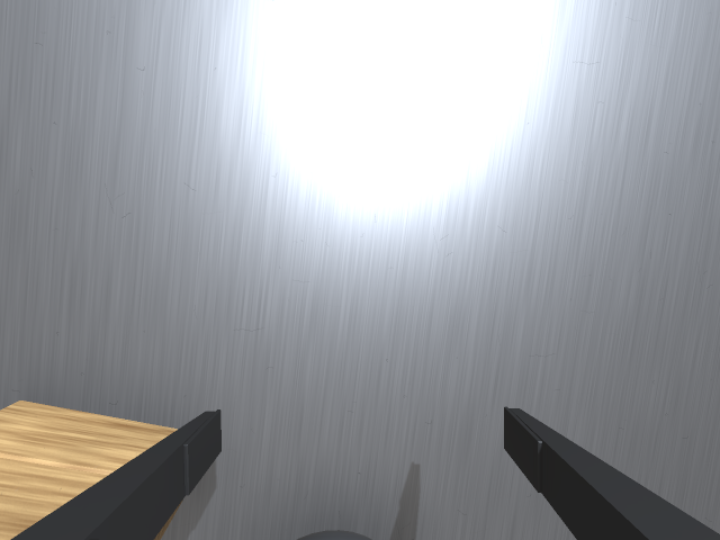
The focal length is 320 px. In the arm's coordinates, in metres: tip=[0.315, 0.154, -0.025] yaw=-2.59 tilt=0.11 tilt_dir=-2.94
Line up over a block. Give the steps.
Block: at (61, 458)
Spot straight below the gripper: (348, 361)
Gap right in the picture: about -0.131 m
Gap up in the picture: about -0.025 m
Picture right, in the arm's axes = (cos(yaw), sin(yaw)) = (cos(-2.59), sin(-2.59)) = (-0.852, -0.524)
Picture up, in the arm's axes = (-sin(yaw), cos(yaw)) = (0.524, -0.852)
Move = gap right * picture right + gap up * picture up = -0.131 * (-0.852, -0.524) + (-0.025) * (0.524, -0.852) = (0.099, 0.090) m
Goal = tip + move = (0.315, 0.154) + (0.099, 0.090) = (0.414, 0.244) m
Distance to move = sqrt(0.099^2 + 0.090^2) = 0.134 m
Lined up before moving (within 0.02 m)? 0.134 >= 0.02, so no
